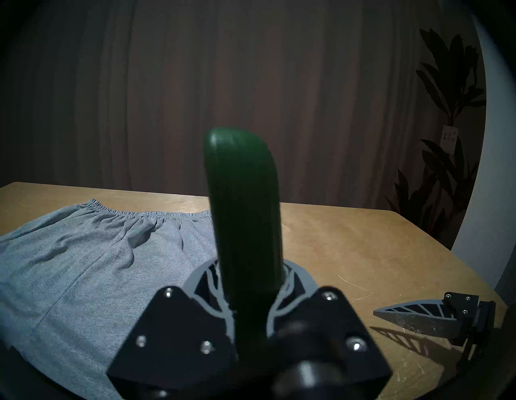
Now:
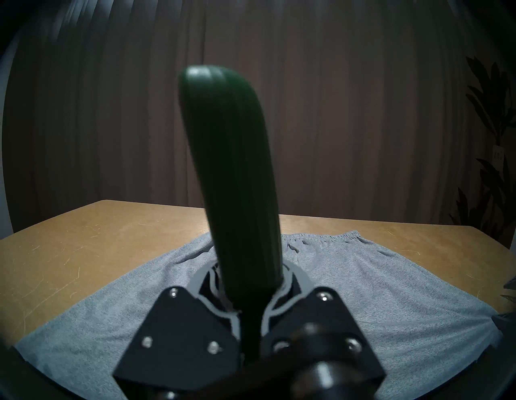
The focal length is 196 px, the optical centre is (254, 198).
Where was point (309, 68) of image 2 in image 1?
[239, 40]
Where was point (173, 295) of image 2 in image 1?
on the gripper
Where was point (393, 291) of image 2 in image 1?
hidden
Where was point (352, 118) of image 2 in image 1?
[283, 96]
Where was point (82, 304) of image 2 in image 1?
out of view
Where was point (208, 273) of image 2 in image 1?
on the gripper
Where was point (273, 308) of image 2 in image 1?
on the gripper
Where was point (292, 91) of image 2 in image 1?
[220, 64]
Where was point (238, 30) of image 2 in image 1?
[169, 2]
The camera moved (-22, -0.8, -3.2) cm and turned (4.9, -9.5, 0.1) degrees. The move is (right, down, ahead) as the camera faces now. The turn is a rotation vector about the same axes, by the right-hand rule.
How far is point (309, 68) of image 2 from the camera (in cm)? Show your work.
In image 1: (239, 40)
Lens distortion: too large to triangulate
Estimated depth ≈ 98.4 cm
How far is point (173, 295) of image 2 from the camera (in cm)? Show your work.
In image 1: it moves with the camera, so can't triangulate
Estimated depth ≈ 7.8 cm
